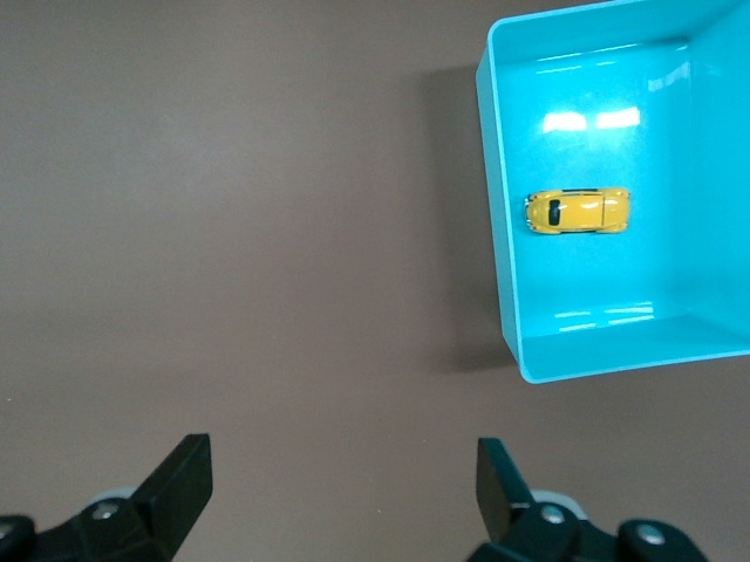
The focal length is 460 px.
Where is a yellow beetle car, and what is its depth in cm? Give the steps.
Position in the image: (556, 211)
Endpoints: (526, 211), (628, 209)
Size in the image = √((628 − 526)² + (211 − 209)²) = 102 px
Actual size ≈ 10.3 cm
Distance from the camera = focal length × actual size ÷ size in the image = 460 × 10.3 ÷ 102 = 46.5 cm
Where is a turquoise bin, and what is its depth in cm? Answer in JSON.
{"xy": [607, 94], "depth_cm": 47.2}
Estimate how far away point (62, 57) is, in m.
0.470
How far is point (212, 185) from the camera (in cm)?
49.3
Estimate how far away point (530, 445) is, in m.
0.543
